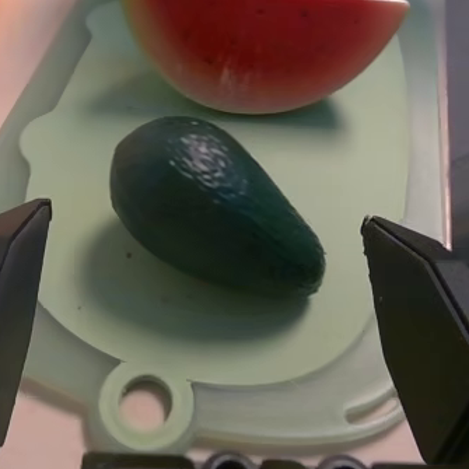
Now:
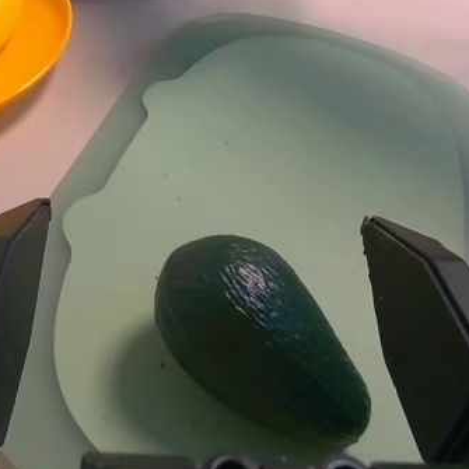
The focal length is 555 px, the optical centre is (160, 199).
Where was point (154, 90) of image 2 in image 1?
[96, 14]
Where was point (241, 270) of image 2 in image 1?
[184, 141]
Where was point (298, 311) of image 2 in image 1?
[242, 170]
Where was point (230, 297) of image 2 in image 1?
[174, 164]
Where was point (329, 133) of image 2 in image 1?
hidden
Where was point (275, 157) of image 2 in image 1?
hidden
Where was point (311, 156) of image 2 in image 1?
hidden
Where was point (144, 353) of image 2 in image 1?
[111, 247]
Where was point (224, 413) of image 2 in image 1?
[192, 288]
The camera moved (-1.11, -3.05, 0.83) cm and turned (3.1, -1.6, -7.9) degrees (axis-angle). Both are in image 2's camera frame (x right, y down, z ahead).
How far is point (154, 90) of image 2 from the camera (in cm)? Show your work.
Same point in image 1: (96, 14)
Lens distortion: small
Corrected for the turn = (96, 14) rotated by (-3.1, 1.6, 7.9) degrees = (136, 41)
Parallax in y = 41 - 90 = -49 px
Pixels from centre = 41 - 199 = -158 px
Depth = (focal length * move down - pixels from centre * move ahead) / parallax = (555 * (-3.05) - (-158) * 0.83) / (-49) = (-1692.75 - (-131.14)) / (-49) = -1561.61 / (-49) = 31.9 cm
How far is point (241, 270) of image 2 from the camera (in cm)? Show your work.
Same point in image 1: (184, 141)
Lens distortion: small
Corrected for the turn = (184, 141) rotated by (-3.1, 1.6, 7.9) degrees = (205, 176)
Parallax in y = 176 - 270 = -94 px
Pixels from centre = 176 - 199 = -23 px
Depth = (focal length * move down - pixels from centre * move ahead) / parallax = (555 * (-3.05) - (-23) * 0.83) / (-94) = (-1692.75 - (-19.09)) / (-94) = -1673.66 / (-94) = 17.8 cm
